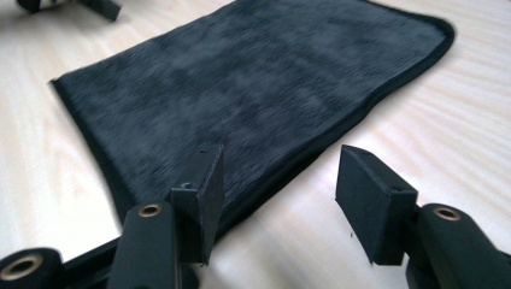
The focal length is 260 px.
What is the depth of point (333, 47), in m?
0.23
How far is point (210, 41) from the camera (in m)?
0.25
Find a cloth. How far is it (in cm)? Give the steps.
Pixel: (253, 77)
Endpoints: (103, 171), (446, 23)
Size in pixels = sqrt((446 - 103)**2 + (171 - 23)**2) = 374 px
True size ~ 31.0 cm
Depth = focal length * true size / size in pixels = 260 * 31.0 / 374 = 21.6 cm
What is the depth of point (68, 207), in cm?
16.6
